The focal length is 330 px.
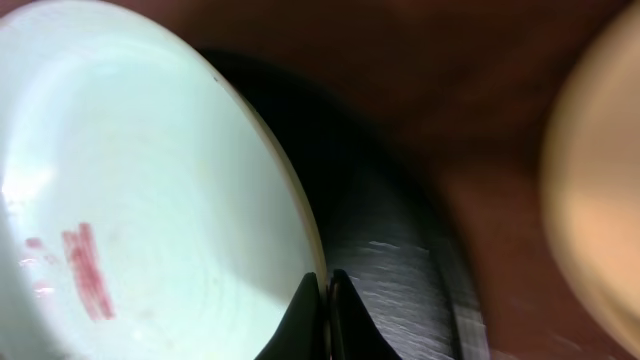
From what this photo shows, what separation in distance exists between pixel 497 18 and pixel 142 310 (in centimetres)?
21.2

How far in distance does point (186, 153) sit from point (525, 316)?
0.169 metres

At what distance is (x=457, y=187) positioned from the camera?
16.0 centimetres

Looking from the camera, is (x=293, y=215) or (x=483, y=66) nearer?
(x=293, y=215)

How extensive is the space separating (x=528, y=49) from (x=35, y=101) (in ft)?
0.725

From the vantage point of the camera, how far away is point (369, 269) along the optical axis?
171 mm

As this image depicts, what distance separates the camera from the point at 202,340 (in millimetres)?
132

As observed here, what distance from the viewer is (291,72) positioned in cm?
17.3

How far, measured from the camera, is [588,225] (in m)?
0.144

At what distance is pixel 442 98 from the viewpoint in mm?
162

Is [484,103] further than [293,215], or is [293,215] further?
[484,103]

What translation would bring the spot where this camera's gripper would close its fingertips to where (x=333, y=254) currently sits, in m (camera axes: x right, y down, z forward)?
(0.009, 0.006, 0.082)

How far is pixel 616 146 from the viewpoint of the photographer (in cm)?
13.9

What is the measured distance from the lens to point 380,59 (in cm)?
17.2

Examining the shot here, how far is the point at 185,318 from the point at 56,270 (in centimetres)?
7.5

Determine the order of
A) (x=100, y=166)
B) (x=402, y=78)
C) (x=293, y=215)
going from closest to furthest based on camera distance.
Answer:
(x=293, y=215) → (x=100, y=166) → (x=402, y=78)

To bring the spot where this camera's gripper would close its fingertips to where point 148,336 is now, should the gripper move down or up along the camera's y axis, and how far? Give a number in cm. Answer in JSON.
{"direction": "down", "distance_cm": 3.5}

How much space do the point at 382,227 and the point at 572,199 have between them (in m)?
0.086

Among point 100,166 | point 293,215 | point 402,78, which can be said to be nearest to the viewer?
point 293,215

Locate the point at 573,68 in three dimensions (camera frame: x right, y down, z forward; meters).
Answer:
(0.115, -0.049, 0.143)

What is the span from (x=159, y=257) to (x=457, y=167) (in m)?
0.143

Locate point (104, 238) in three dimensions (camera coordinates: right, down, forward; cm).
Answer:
(-9.6, 2.7, 14.5)

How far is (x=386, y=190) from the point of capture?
16.9 centimetres

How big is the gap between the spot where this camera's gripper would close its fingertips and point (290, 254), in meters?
0.023

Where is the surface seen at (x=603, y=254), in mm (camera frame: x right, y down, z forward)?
(127, 34, 143)

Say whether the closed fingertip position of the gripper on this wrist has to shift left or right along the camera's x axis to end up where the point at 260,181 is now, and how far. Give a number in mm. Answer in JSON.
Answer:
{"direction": "left", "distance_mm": 20}

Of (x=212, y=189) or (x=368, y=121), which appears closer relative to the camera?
(x=212, y=189)
